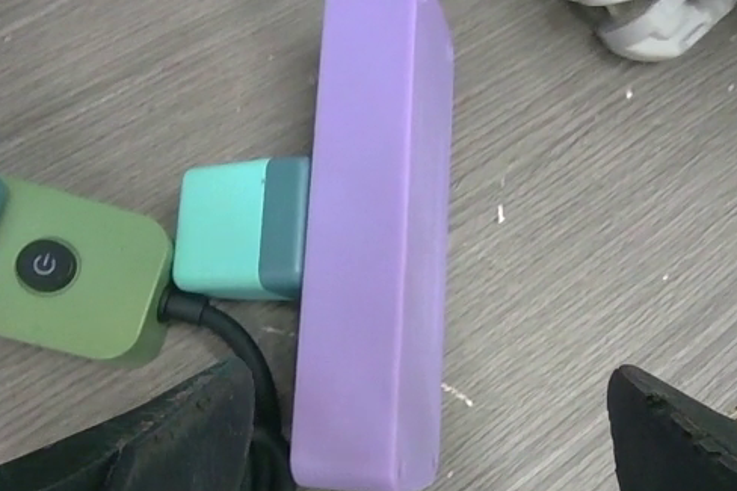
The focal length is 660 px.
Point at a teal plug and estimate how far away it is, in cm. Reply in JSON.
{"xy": [240, 212], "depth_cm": 19.5}
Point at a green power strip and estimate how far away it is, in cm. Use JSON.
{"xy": [64, 284], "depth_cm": 18.7}
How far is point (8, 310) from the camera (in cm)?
18.2
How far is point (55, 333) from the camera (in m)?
0.184
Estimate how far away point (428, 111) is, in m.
0.202
